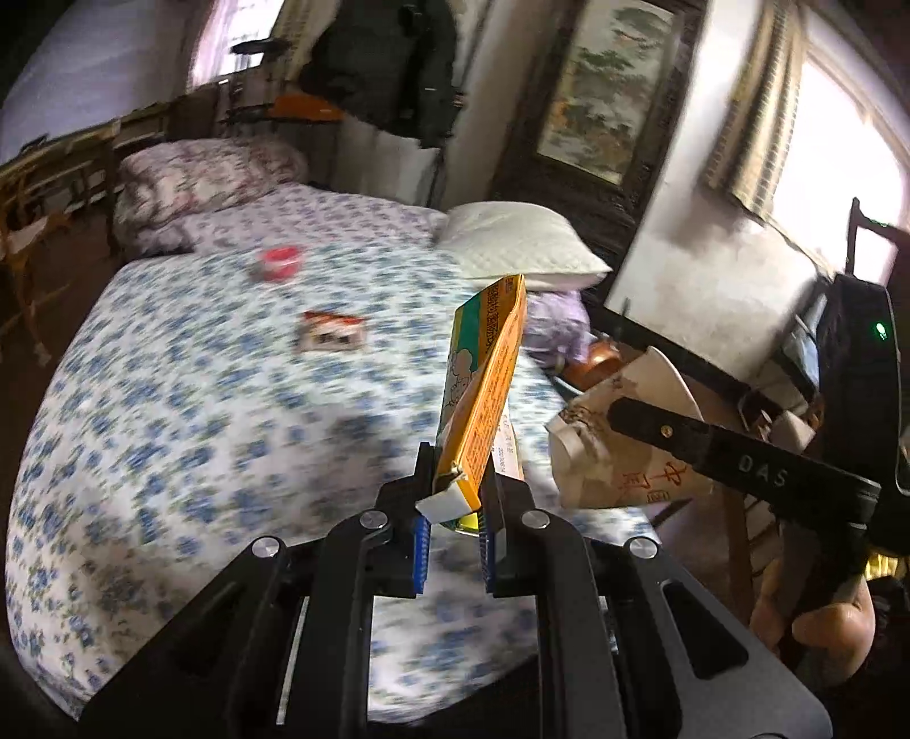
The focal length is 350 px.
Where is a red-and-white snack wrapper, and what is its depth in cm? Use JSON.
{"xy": [333, 336], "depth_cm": 27.6}
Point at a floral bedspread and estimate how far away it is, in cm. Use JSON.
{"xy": [199, 398], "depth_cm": 20.9}
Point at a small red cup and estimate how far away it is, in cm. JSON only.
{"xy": [279, 263], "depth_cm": 33.3}
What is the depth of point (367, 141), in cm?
137.3
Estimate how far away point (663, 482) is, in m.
0.141
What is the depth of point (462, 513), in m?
0.080
